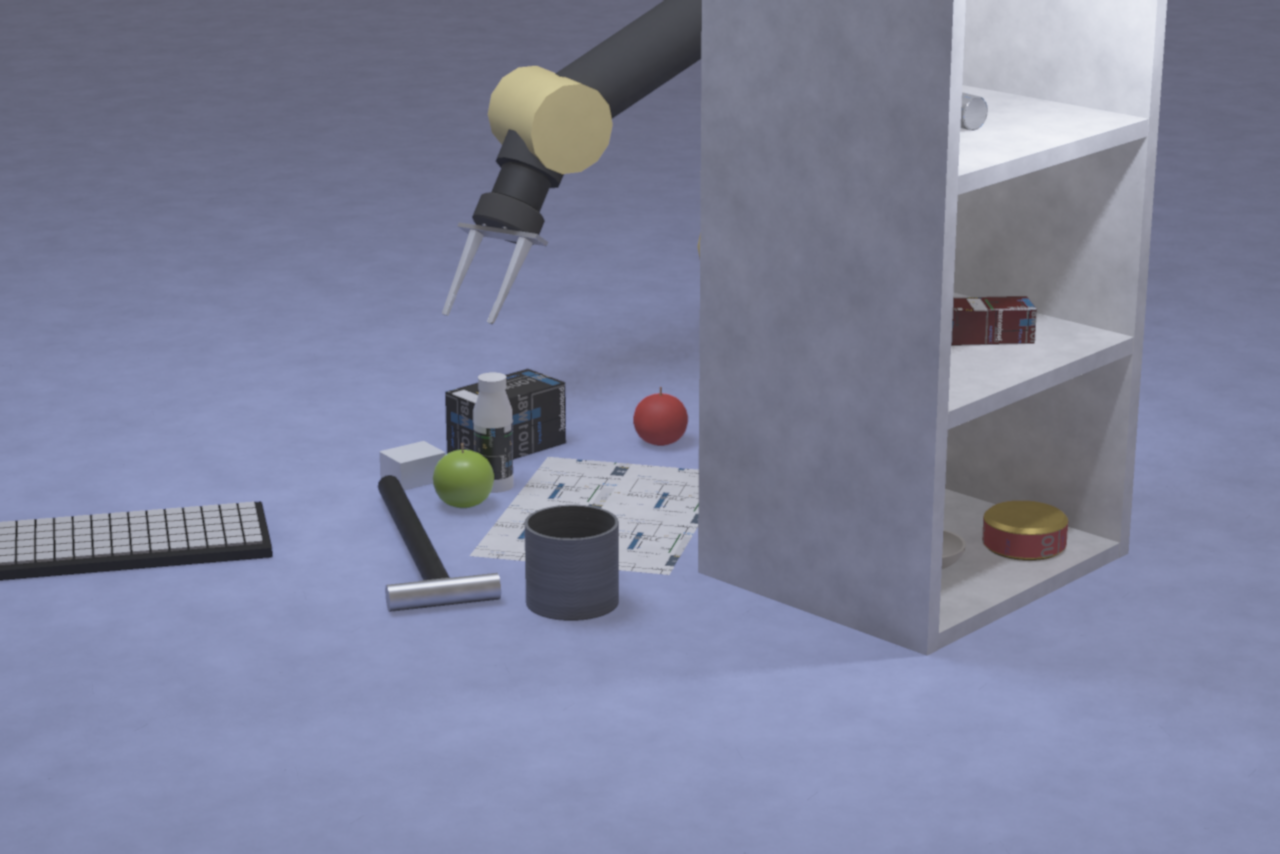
The extra depth of the hammer seen at [428, 562] over the spot at pixel [557, 771] is 0.37 m.
Measured from the camera, the mug seen at [571, 562] is 2.44 m away.
The can seen at [1025, 530] lies at roughly 2.54 m from the camera.
In this image, the depth of the box seen at [528, 413] is roughly 2.87 m.
From the spot at pixel [167, 706] to the mug seen at [571, 562] it is 0.41 m.
Looking at the spot at pixel [1202, 113] and the spot at pixel [779, 813], the one further back is the spot at pixel [1202, 113].
Seen from the camera, of the spot at pixel [1108, 555] and the spot at pixel [342, 181] the further one is the spot at pixel [342, 181].
